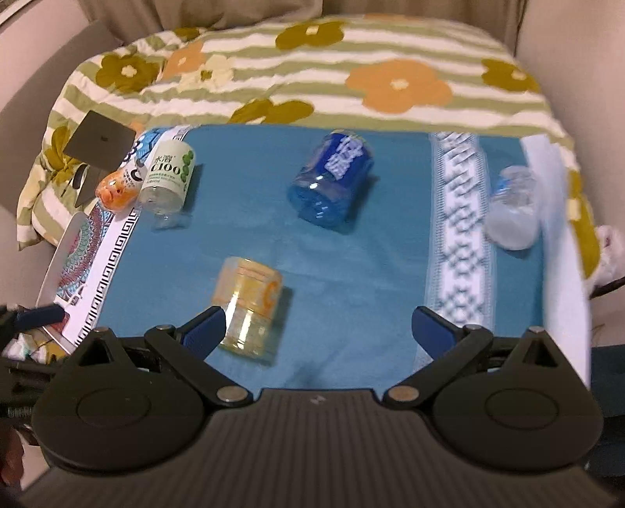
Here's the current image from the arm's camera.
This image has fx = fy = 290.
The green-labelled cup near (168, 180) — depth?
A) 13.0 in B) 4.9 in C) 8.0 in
A
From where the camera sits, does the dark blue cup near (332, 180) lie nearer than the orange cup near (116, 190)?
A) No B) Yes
B
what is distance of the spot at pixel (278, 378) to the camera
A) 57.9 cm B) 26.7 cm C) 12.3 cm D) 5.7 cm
B
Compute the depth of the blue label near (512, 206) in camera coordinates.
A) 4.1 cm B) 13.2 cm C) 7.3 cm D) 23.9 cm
D
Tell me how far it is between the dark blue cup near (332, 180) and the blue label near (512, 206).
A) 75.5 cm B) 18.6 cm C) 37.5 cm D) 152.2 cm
B
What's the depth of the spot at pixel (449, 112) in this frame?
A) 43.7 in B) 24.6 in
B
